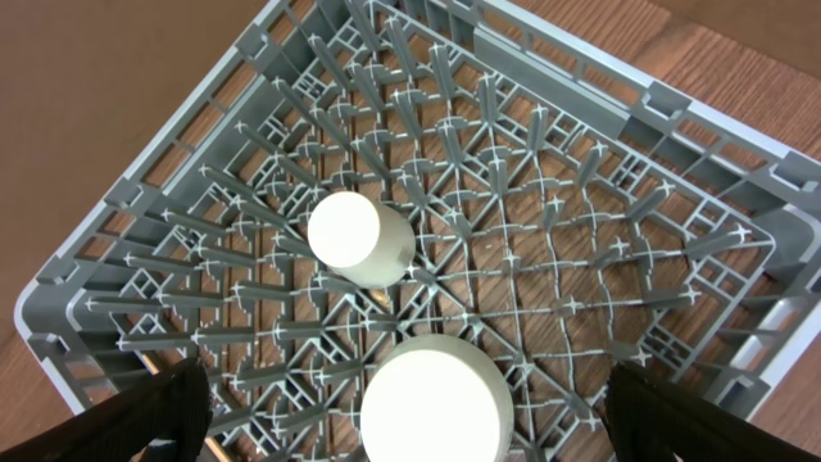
Query: Would the white cup located at 361,232 remain out ahead of the end effector after it moves 350 mm forward?
Result: no
Query: What advance is still needed to bring the fingertips level with the dish rack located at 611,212, in millimeters? Digits only.
Result: 273
Query: In which direction and by how much should the end effector translate sideways to align with the dish rack, in millimeters?
Result: right by 181
Query: does the gripper's pointing line pass within 38 mm of the white cup located at 361,232
Result: no
